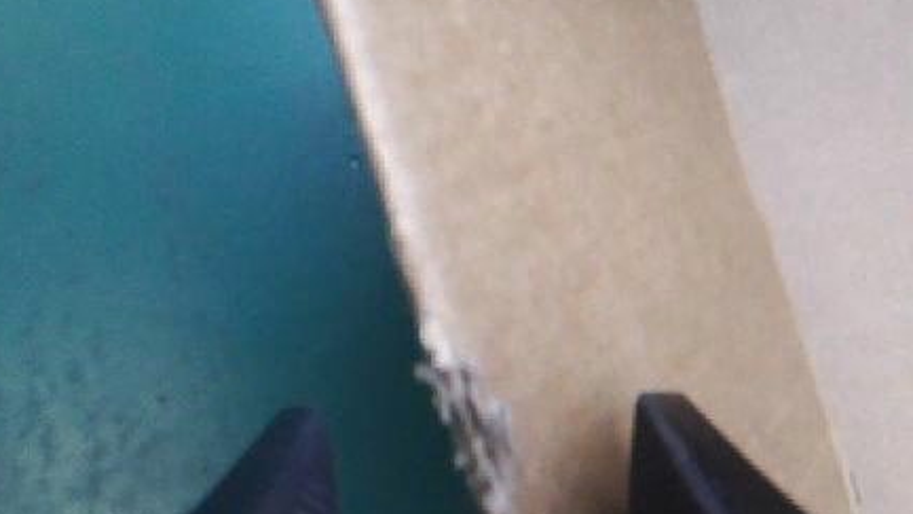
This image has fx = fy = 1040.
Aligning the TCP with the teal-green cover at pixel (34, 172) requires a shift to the left.
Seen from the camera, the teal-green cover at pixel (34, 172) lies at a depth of 8.8in.
